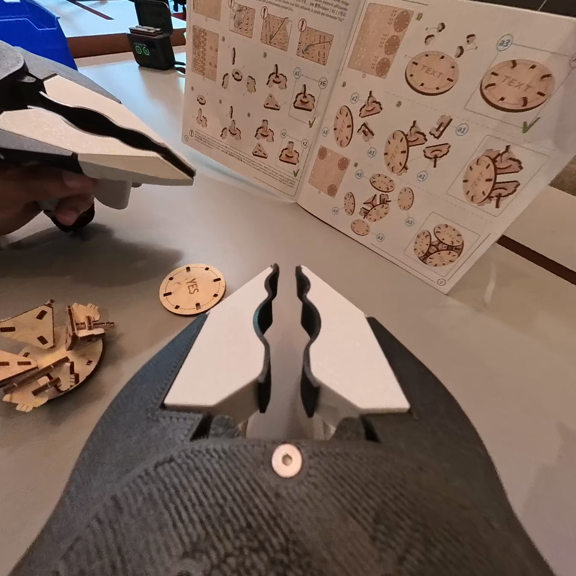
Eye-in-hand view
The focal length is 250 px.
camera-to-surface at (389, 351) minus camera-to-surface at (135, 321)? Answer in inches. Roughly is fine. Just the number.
-4
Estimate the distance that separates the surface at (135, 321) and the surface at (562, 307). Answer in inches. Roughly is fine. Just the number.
14
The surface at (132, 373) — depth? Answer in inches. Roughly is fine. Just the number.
7
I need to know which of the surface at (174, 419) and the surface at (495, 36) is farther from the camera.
surface at (495, 36)
